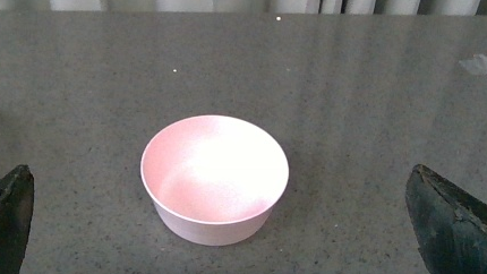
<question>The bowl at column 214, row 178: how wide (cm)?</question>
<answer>11.9 cm</answer>
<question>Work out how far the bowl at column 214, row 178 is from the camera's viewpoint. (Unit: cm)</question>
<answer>42.3 cm</answer>
